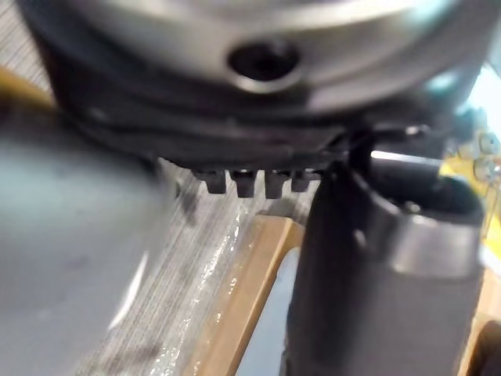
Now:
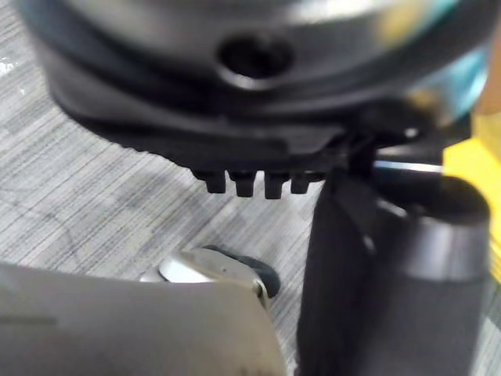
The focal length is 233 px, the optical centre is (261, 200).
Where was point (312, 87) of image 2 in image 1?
moved
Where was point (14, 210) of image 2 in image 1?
out of view
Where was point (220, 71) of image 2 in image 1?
moved
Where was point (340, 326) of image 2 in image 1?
on the gripper
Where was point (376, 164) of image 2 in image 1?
moved
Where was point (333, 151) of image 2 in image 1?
on the gripper
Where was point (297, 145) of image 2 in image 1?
on the gripper
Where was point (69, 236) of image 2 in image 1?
out of view
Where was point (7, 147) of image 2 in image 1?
out of view
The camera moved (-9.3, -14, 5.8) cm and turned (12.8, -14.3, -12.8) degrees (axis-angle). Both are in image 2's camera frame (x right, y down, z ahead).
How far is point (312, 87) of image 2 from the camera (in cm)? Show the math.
Same point in image 1: it moved, so can't triangulate
Depth by eye: about 4.8 cm
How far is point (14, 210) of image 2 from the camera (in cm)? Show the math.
Same point in image 1: out of view, so can't triangulate
Depth by eye: about 49.5 cm
